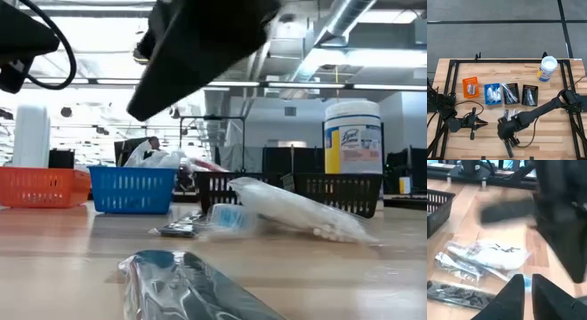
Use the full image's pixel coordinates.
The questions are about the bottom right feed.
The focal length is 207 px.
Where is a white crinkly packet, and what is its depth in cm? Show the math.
Location: (488, 254)
Edge pixels: (447, 246), (524, 261)
Size in the image = sqrt((524 - 447)^2 + (261 - 246)^2) = 78 px
Real size: about 14.0 cm
Depth = focal length * real size / size in the image = 207 * 14.0 / 78 = 37.2 cm
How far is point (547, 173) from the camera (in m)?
0.186
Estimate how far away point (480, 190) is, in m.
0.610
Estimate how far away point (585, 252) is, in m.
0.218
